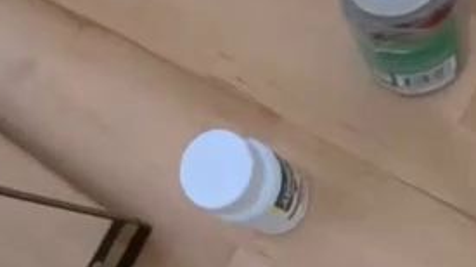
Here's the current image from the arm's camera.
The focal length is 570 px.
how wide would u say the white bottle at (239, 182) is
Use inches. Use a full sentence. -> For the white bottle at (239, 182), the width is 1.8 inches.
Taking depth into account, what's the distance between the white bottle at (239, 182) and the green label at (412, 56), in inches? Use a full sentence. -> In the real scene, the white bottle at (239, 182) and the green label at (412, 56) are separated by 4.5 inches, point to point.
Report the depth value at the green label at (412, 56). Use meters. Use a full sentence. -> Measured from the camera, the green label at (412, 56) is 0.300 meters away.
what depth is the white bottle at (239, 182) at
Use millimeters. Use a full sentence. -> In this image, the depth of the white bottle at (239, 182) is roughly 294 millimeters.
